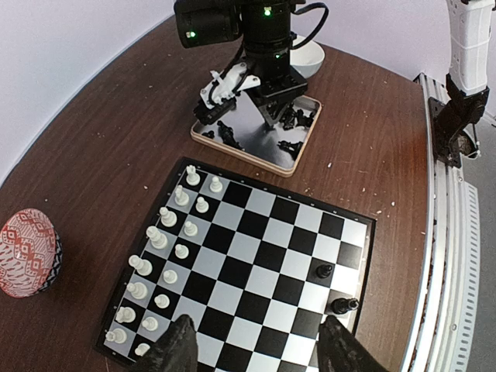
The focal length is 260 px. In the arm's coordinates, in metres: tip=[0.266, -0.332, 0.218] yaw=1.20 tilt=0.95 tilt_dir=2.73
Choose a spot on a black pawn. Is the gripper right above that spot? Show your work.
Black pawn: pixel (342, 306)
Going straight down, the gripper lands at: (248, 329)
Offset right in the picture ≈ 0.103 m
Offset up in the picture ≈ 0.021 m
Picture right, in the arm's axes = (cos(yaw), sin(yaw)) = (cos(1.20), sin(1.20)) = (0.362, 0.932)
Picture up, in the arm's axes = (-sin(yaw), cos(yaw)) = (-0.932, 0.362)
Move = offset right × picture right + offset up × picture up = 0.103 × (0.362, 0.932) + 0.021 × (-0.932, 0.362) = (0.018, 0.104) m
Goal = tip + move = (0.266, -0.332) + (0.018, 0.104) = (0.284, -0.228) m
Length of the move = √(0.018² + 0.104²) = 0.106 m
Lined up (within 0.02 m)? 0.106 ≥ 0.02, so no
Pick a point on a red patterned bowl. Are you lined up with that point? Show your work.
Red patterned bowl: pixel (29, 242)
Going straight down, the gripper lands at: (248, 329)
Offset right in the picture ≈ -0.316 m
Offset up in the picture ≈ 0.074 m
Picture right, in the arm's axes = (cos(yaw), sin(yaw)) = (cos(1.20), sin(1.20)) = (0.362, 0.932)
Picture up, in the arm's axes = (-sin(yaw), cos(yaw)) = (-0.932, 0.362)
Move = offset right × picture right + offset up × picture up = -0.316 × (0.362, 0.932) + 0.074 × (-0.932, 0.362) = (-0.183, -0.268) m
Goal = tip + move = (0.266, -0.332) + (-0.183, -0.268) = (0.083, -0.600) m
Length of the move = √((-0.183)² + (-0.268)²) = 0.325 m
Lined up (within 0.02 m)? 0.325 ≥ 0.02, so no
